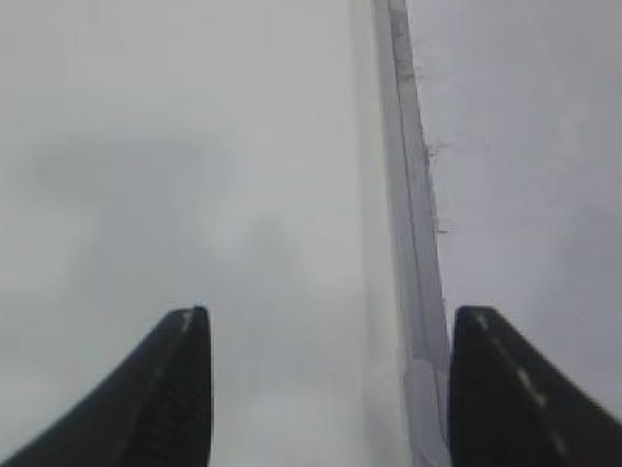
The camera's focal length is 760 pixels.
Of the two, the spot at pixel (532, 149) and the spot at pixel (379, 365), the one nearest the camera is the spot at pixel (379, 365).
The depth of the spot at pixel (172, 352) is 10.1 cm.
The spot at pixel (528, 131) sits 40.3 cm from the camera.
The image puts the spot at pixel (309, 270) at a depth of 35.7 cm.
The spot at pixel (309, 270) lies at a distance from the spot at pixel (613, 235) of about 14.8 cm.
